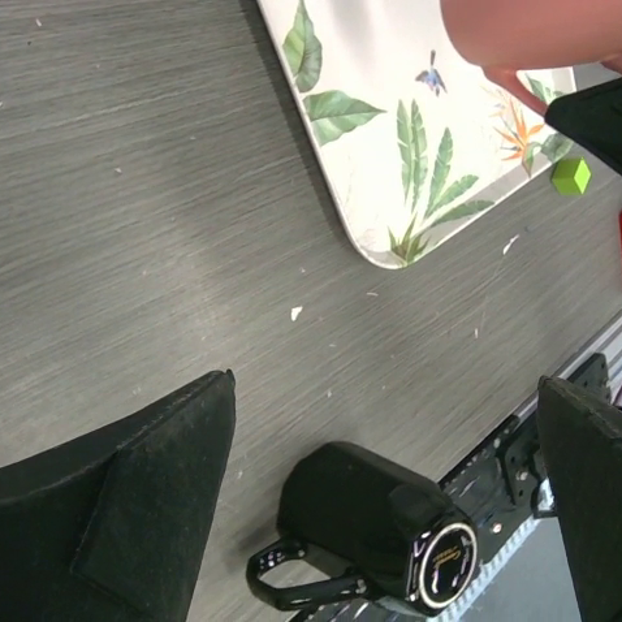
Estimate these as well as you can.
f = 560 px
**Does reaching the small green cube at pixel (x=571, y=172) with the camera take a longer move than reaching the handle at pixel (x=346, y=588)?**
yes

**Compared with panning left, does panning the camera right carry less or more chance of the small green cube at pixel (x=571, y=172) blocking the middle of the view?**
more

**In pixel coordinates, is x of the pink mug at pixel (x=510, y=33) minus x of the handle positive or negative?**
positive

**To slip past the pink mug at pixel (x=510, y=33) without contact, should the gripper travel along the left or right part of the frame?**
left

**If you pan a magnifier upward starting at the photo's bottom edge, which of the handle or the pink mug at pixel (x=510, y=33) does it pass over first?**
the handle

